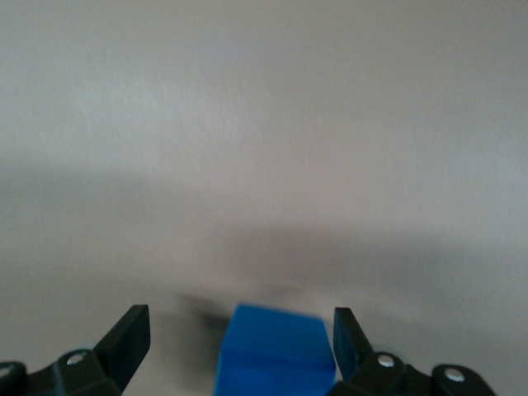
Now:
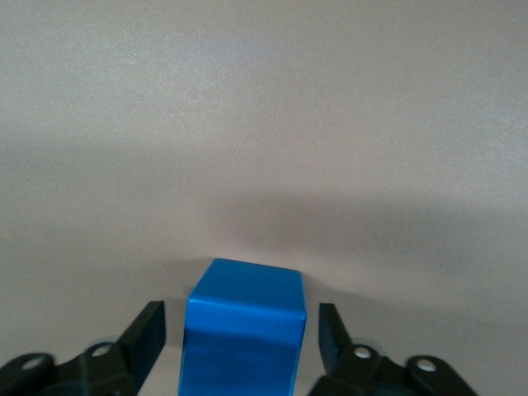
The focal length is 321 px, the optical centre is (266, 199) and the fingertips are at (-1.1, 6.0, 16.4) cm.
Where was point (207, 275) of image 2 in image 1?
[234, 321]
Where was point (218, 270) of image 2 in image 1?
[244, 317]
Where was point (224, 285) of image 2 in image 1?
[252, 332]
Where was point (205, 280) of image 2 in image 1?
[233, 327]
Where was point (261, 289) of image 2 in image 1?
[287, 338]
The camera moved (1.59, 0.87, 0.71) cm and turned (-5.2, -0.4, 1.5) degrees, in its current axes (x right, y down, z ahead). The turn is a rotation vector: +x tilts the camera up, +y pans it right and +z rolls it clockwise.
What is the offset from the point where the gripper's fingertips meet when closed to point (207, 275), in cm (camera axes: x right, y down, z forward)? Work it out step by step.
Same point in image 1: (234, 321)
Lens distortion: small
Without the rotation = (234, 321) rotated by (5.2, 0.4, -1.5) degrees = (240, 289)
Shift in x = 240 - 207 = 33 px
Pixels from centre = 240 - 266 = -26 px
Depth = (focal length * move right - pixels from centre * move ahead) / shift = (321 * 1.59 - (-26) * 0.71) / 33 = (510.39 - (-18.46)) / 33 = 528.85 / 33 = 16.0 cm
Right of the camera = (x - centre x) * depth / focal length = (207 - 266) * 16.0 / 321 = -2.9 cm
Down from the camera = (y - centre y) * depth / focal length = (275 - 199) * 16.0 / 321 = 3.8 cm
Offset = (right, down, depth) - fingertips = (-2.9, 3.8, 16.0) - (-1.1, 6.0, 16.4) = (-1.8, -2.2, -0.4) cm
Would the fingertips close on that exact spot? no
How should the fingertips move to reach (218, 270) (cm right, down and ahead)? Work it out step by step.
Same point in image 1: (244, 317)
Lens distortion: small
Without the rotation = (244, 317) rotated by (5.2, 0.4, -1.5) degrees = (249, 285)
Shift in x = 249 - 218 = 31 px
Pixels from centre = 249 - 266 = -17 px
Depth = (focal length * move right - pixels from centre * move ahead) / shift = (321 * 1.59 - (-17) * 0.71) / 31 = (510.39 - (-12.07)) / 31 = 522.46 / 31 = 16.9 cm
Right of the camera = (x - centre x) * depth / focal length = (218 - 266) * 16.9 / 321 = -2.5 cm
Down from the camera = (y - centre y) * depth / focal length = (270 - 199) * 16.9 / 321 = 3.7 cm
Offset = (right, down, depth) - fingertips = (-2.5, 3.7, 16.9) - (-1.1, 6.0, 16.4) = (-1.4, -2.3, 0.5) cm
Would the fingertips close on that exact spot? no
